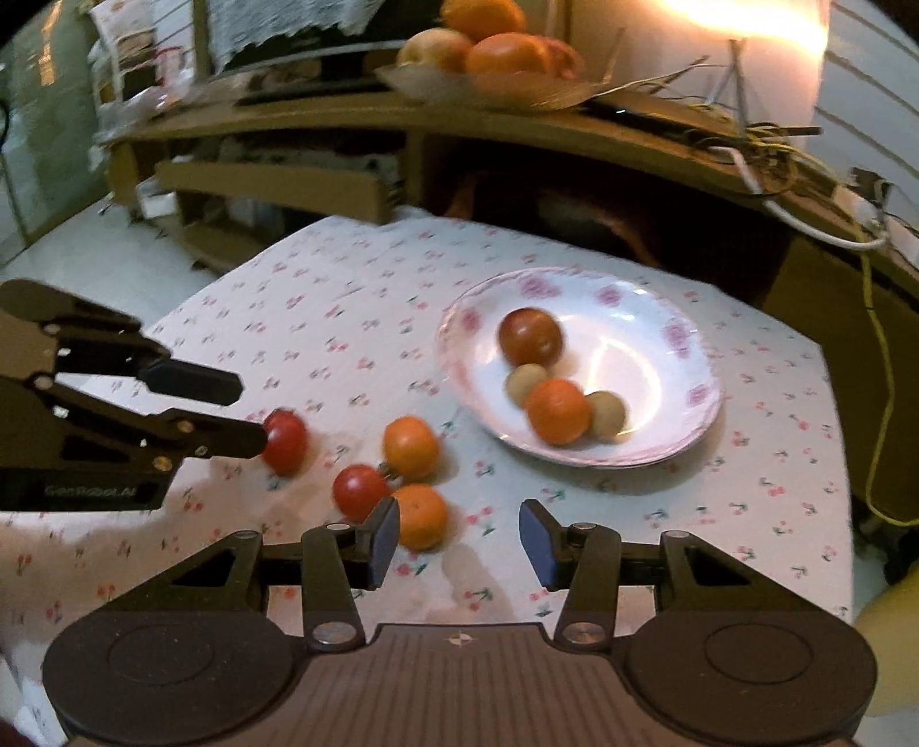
Input: A horizontal scan of the image sees the dark red round fruit located at (288,436) before the orange fruit located at (556,408). At which edge, left or right, does the scan finish?
Output: right
Input: To line the orange fruit located at (556,408) up vertically with the dark red round fruit located at (288,436) in the picture, must the orange fruit located at (556,408) slide to the right?
Output: no
